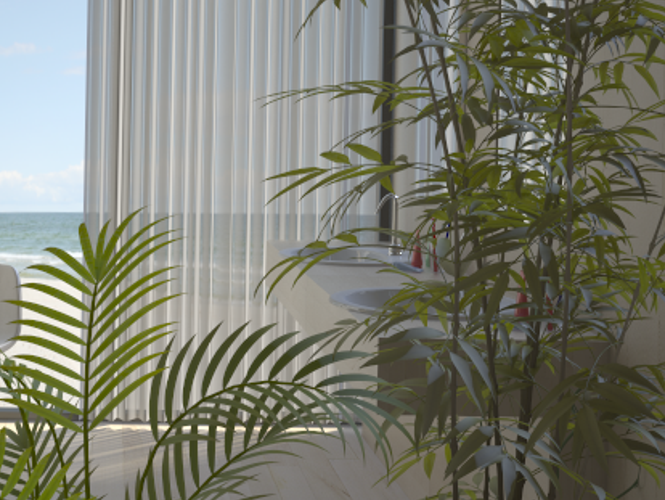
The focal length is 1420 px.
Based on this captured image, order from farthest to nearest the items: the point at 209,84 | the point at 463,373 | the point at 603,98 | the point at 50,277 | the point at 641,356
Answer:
the point at 50,277 → the point at 209,84 → the point at 603,98 → the point at 641,356 → the point at 463,373

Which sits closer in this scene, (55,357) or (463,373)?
(463,373)

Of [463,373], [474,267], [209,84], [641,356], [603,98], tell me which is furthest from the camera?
[209,84]

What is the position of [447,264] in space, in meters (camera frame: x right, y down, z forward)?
(0.19, 0.02, 2.48)

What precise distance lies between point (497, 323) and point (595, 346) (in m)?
1.17

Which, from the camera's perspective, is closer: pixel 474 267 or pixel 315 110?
pixel 474 267

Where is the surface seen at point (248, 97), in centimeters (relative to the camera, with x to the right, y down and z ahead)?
(-33, -61, 567)

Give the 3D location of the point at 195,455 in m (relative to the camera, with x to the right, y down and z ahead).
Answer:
(-0.21, 0.31, 2.19)

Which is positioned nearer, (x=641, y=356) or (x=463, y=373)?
(x=463, y=373)

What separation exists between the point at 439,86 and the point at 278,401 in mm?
3052

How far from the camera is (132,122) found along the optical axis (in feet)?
18.4

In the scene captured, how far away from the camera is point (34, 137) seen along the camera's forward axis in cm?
1573

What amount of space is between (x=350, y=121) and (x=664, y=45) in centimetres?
282

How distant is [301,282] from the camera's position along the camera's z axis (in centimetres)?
463

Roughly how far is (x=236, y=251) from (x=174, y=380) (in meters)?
3.62

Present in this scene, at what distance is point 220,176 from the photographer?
226 inches

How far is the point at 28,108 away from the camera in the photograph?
15.7 metres

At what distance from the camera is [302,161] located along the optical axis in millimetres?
5781

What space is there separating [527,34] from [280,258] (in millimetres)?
3248

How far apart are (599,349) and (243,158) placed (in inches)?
101

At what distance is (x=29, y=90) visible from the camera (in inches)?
617

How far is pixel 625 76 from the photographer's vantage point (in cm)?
327

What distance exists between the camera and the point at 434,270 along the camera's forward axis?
4.68m
